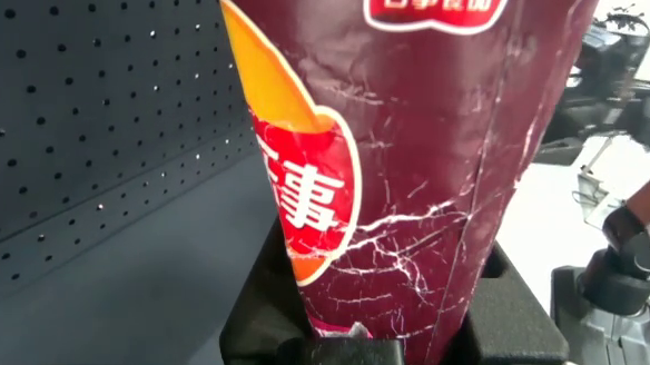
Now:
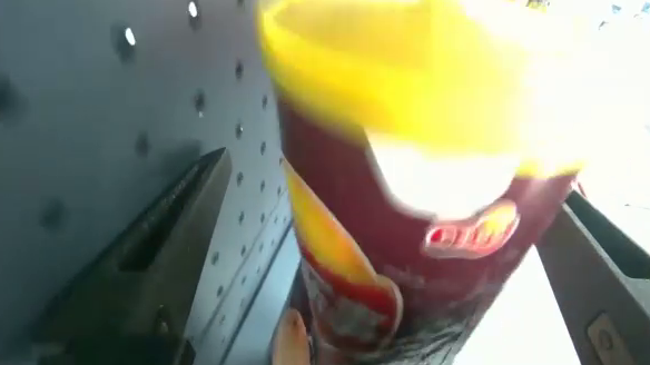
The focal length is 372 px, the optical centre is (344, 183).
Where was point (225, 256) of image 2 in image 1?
[162, 139]
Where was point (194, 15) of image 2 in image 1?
[151, 35]
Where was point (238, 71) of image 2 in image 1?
[176, 60]
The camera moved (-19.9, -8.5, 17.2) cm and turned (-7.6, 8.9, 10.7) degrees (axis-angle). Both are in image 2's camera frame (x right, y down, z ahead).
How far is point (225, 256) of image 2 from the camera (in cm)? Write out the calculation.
In image 1: (162, 139)
Lens distortion: small
Corrected for the turn = (162, 139) rotated by (7.6, -8.9, -10.7) degrees = (69, 126)
Disparity in x = 69 − 225 = -156 px
Pixels from centre = 69 − 344 = -275 px
Depth = (focal length × move right − pixels from centre × move ahead) ÷ disparity = (372 × (-19.9) − (-275) × 17.2) ÷ (-156) = (-7402.8 − (-4730)) ÷ (-156) = -2672.8 ÷ (-156) = 17.1 cm
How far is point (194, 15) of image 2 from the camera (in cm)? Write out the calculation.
In image 1: (151, 35)
Lens distortion: small
Corrected for the turn = (151, 35) rotated by (7.6, -8.9, -10.7) degrees = (20, 6)
Disparity in x = 20 − 194 = -174 px
Pixels from centre = 20 − 344 = -324 px
Depth = (focal length × move right − pixels from centre × move ahead) ÷ disparity = (372 × (-19.9) − (-324) × 17.2) ÷ (-174) = (-7402.8 − (-5572.8)) ÷ (-174) = -1830 ÷ (-174) = 10.5 cm
